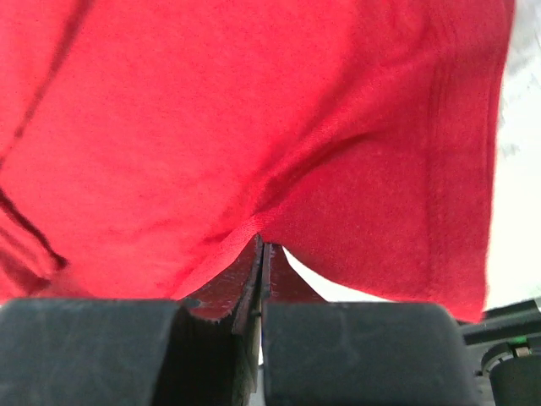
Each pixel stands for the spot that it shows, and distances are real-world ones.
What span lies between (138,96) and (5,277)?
0.342 meters

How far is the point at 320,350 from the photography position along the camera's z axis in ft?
0.100

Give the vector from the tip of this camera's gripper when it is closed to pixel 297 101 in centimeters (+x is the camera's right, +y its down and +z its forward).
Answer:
(1.6, -7.2, 2.8)

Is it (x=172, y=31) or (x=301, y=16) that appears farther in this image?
(x=172, y=31)

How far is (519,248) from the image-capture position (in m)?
0.189

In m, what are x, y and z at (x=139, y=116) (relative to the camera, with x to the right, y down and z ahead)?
(-0.088, -0.054, 0.211)

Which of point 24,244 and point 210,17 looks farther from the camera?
point 24,244

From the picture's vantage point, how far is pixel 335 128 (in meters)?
0.179

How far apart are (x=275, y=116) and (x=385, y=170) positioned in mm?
68

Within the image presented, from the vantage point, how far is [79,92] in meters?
0.214

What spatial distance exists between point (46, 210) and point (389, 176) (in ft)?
0.994

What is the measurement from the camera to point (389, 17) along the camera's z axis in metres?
0.145

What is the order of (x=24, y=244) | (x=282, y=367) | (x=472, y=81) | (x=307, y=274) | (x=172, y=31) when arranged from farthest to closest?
(x=24, y=244) > (x=307, y=274) > (x=172, y=31) > (x=472, y=81) > (x=282, y=367)

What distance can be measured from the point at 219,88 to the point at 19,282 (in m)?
0.375

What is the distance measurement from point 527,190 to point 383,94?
0.090m

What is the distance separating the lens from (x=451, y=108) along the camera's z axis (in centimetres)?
16.1

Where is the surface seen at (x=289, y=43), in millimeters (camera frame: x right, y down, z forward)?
(6, -77, 162)

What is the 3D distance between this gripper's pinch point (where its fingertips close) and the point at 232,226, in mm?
100

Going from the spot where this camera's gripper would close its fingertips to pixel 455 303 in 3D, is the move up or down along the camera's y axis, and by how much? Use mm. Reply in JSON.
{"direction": "down", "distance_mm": 45}

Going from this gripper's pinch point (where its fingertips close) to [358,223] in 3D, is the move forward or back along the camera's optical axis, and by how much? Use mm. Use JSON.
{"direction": "forward", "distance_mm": 36}

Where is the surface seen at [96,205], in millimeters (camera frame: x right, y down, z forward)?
(-152, 3, 277)

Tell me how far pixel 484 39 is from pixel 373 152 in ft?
0.228

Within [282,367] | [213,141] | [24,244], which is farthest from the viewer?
[24,244]

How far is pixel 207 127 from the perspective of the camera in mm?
202

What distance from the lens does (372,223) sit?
0.186m

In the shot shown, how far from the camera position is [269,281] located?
0.091 meters
